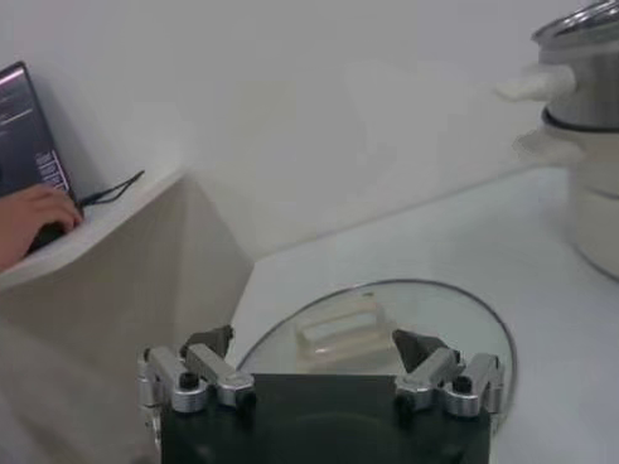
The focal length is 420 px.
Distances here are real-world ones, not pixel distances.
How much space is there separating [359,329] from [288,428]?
248 millimetres

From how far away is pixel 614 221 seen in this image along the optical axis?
338 millimetres

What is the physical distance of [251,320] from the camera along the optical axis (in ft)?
1.79

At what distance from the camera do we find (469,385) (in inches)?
6.05

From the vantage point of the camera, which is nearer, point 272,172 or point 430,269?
point 430,269

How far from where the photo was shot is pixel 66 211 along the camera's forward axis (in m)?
0.49

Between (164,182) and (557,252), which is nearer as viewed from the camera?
(557,252)

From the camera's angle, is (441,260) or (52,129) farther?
(52,129)

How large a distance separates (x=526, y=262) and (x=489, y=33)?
1.116ft

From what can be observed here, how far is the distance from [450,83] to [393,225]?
223mm

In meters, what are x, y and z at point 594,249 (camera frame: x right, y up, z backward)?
(0.255, -0.015, -0.375)

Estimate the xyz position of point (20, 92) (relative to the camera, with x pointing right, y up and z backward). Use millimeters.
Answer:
(-460, 222, -642)

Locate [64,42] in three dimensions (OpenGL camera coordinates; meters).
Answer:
(-0.385, 0.298, -0.636)

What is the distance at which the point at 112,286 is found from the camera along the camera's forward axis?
79.0 cm

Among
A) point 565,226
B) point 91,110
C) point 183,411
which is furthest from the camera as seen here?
point 91,110

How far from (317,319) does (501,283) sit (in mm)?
201

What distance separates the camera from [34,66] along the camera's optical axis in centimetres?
65.5

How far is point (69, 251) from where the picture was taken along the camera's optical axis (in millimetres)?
419

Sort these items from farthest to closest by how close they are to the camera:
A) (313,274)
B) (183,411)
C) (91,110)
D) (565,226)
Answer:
(91,110)
(313,274)
(565,226)
(183,411)

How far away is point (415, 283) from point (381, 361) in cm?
13.5

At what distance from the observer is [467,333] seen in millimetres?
381

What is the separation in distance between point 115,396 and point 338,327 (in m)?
0.74

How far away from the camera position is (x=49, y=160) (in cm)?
65.2
